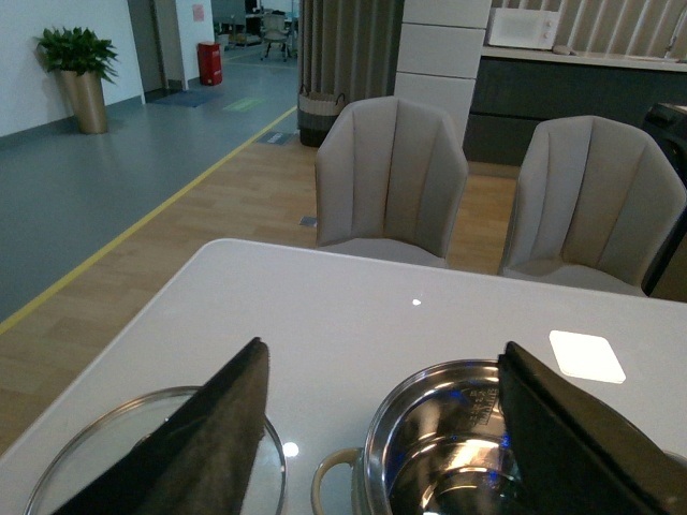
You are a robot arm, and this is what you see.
1. From the tips of the fingers, how far is it to the pot near 450,450, in centimeters? Answer in a sentence.
The pot near 450,450 lies roughly 34.3 cm from the fingertips.
